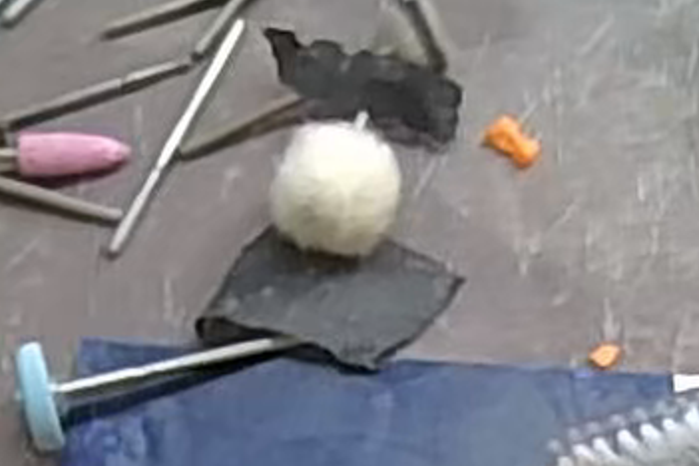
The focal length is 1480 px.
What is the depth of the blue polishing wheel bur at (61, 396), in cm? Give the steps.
Endpoints: (16, 352), (296, 347)
True size ≈ 3.9 cm
Size in the image = √((296 - 16)² + (352 - 347)²) = 280 px
Depth = focal length × true size / size in the image = 1480 × 3.9 / 280 = 20.6 cm
